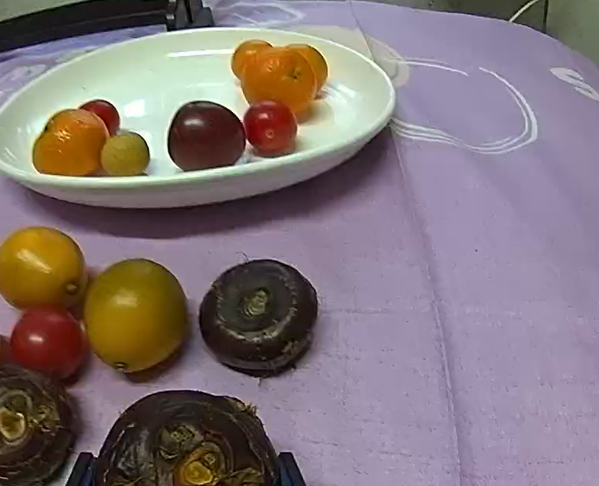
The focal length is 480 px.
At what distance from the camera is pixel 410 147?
27.5 cm

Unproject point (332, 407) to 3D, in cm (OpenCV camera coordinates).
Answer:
(1.2, 5.4, 15.4)

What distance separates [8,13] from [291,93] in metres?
1.13

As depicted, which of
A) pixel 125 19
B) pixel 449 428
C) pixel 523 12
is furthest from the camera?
pixel 523 12

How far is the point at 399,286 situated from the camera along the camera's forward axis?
0.646 feet

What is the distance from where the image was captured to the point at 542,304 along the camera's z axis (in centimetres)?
18.9

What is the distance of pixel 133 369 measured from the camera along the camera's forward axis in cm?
15.1

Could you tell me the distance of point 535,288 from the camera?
0.643 ft

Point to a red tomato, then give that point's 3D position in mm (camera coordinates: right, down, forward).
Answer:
(47, 341), at (-86, 32, 145)

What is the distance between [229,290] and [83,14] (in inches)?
16.53

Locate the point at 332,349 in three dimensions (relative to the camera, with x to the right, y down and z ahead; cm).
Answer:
(1.3, 3.8, 17.2)

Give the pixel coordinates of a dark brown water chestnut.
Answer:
(184, 476)

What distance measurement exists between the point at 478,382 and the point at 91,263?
0.562ft

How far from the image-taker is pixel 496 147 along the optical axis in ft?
0.93

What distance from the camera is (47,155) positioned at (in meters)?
0.22

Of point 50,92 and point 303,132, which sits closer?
point 303,132

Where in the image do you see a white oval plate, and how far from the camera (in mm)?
[340,141], 219 mm

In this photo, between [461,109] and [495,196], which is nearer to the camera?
[495,196]

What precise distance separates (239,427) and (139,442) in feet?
0.08

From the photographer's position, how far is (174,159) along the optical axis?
0.24 meters
